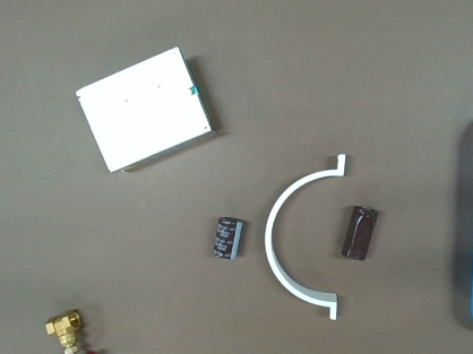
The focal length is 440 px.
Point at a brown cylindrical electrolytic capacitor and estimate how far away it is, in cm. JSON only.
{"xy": [363, 218], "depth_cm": 51.2}
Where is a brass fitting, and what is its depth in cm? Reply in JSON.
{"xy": [63, 326], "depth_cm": 55.8}
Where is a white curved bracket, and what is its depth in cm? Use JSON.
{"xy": [318, 298], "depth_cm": 53.7}
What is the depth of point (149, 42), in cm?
52.1
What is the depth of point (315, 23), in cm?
50.8
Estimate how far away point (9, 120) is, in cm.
54.3
